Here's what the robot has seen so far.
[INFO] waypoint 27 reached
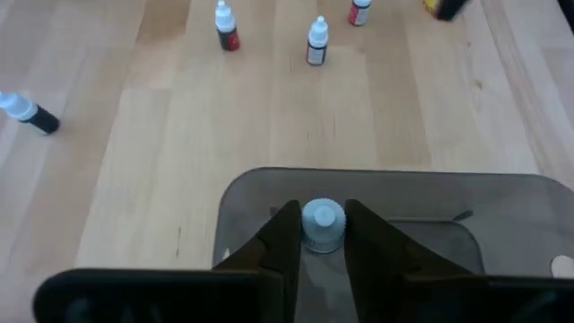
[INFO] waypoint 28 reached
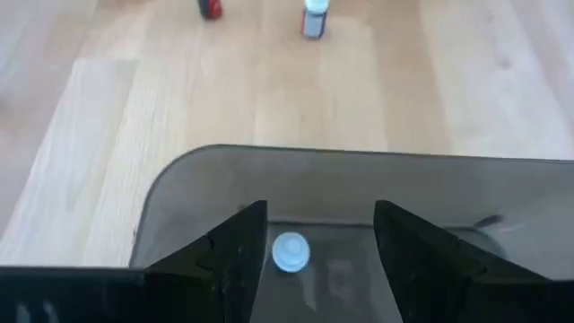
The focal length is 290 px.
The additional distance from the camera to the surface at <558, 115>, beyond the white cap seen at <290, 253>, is 3.7 inches.
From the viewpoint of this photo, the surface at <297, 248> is 5.3 inches away.
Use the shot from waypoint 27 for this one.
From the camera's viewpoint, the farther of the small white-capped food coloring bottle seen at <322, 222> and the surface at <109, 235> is the surface at <109, 235>.
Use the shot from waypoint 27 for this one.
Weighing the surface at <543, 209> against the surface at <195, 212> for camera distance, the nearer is the surface at <543, 209>.
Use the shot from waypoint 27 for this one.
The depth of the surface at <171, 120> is 10.3 inches.
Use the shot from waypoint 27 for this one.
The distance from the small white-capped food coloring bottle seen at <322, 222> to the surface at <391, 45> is 10.9 inches.
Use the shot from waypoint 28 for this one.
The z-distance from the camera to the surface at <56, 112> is 7.9 inches.
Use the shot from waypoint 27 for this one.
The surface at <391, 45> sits 12.1 inches from the camera.
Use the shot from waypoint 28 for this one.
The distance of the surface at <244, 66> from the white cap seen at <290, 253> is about 6.1 inches.
